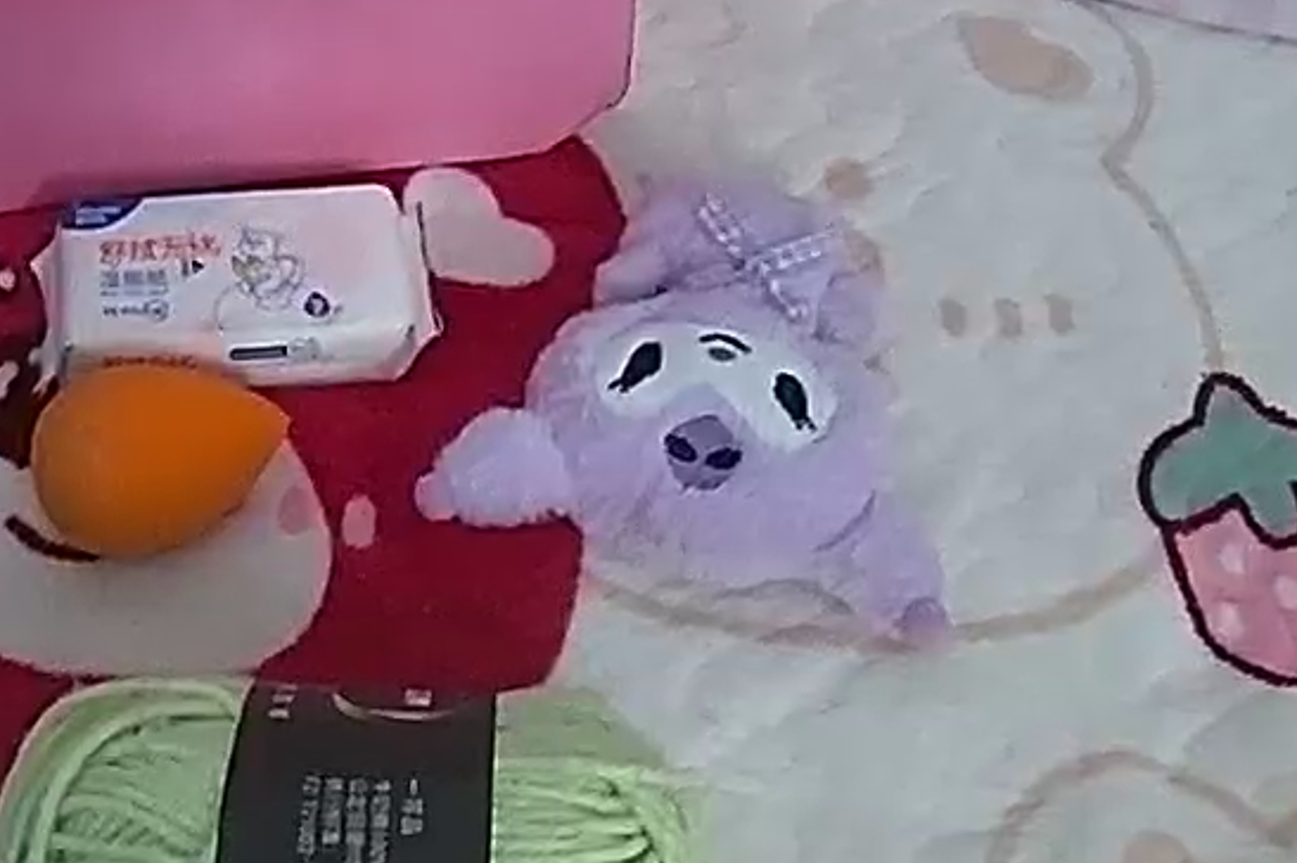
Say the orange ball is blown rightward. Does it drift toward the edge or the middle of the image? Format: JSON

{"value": "the middle"}

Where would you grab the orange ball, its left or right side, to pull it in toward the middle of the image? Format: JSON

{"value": "right"}

